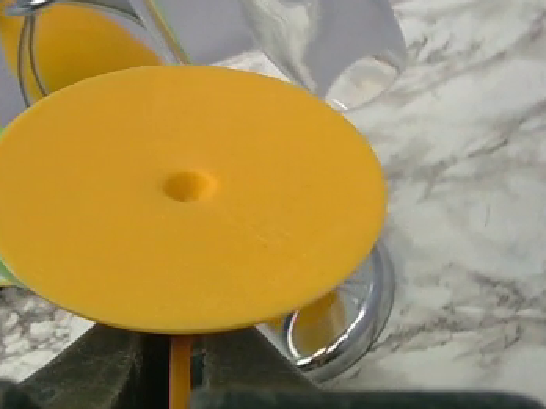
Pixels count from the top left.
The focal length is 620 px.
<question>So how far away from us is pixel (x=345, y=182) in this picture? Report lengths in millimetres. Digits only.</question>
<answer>114</answer>
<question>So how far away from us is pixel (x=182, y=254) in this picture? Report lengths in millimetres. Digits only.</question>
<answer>97</answer>
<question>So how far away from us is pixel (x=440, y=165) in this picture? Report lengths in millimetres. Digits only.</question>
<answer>509</answer>
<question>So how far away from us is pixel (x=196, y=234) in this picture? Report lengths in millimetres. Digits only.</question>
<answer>101</answer>
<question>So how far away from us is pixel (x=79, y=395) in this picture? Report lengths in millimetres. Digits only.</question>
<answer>70</answer>
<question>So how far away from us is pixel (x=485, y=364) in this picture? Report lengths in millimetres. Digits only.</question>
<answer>400</answer>
